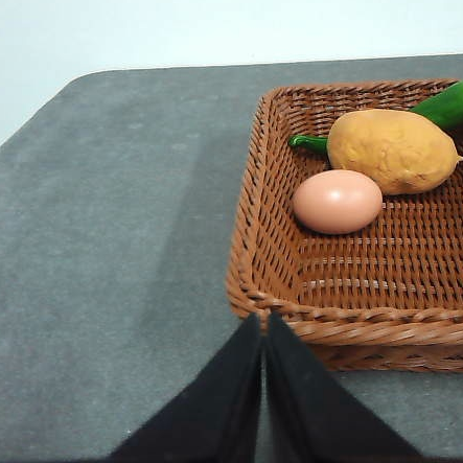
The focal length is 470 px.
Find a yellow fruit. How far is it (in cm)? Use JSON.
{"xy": [398, 148], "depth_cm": 32.6}
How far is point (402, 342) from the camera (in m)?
0.191
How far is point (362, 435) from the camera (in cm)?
7.1
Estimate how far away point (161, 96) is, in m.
0.614
